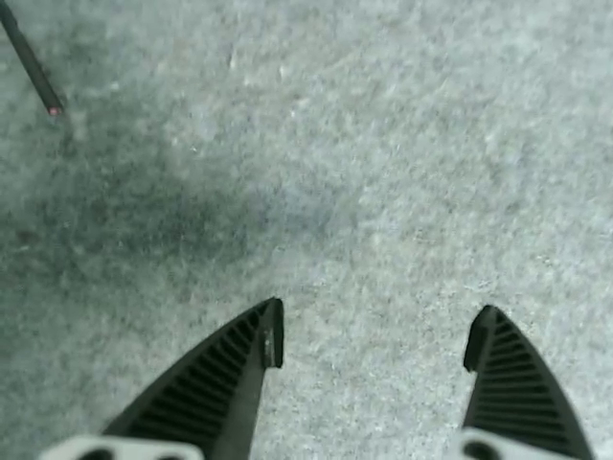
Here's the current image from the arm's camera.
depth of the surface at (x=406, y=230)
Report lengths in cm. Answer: around 18.6 centimetres
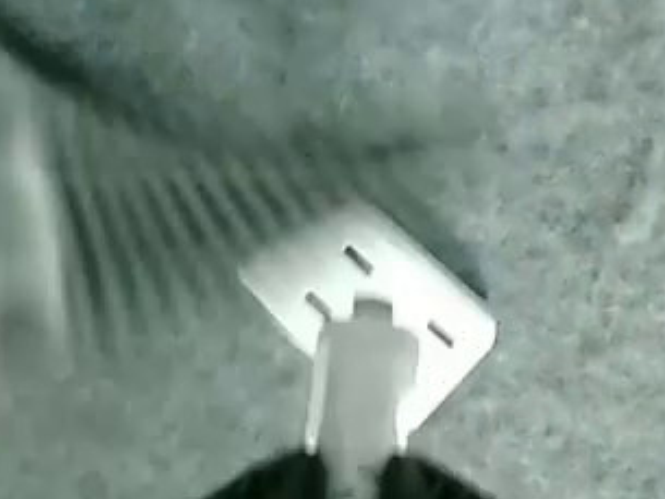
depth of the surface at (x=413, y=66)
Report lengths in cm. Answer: around 21.0 centimetres
